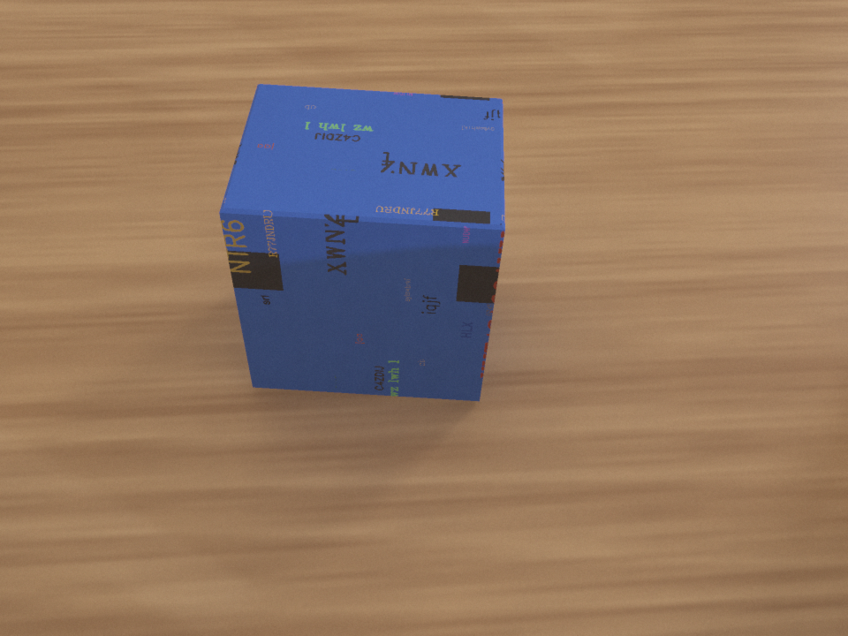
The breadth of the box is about 6 centimetres.
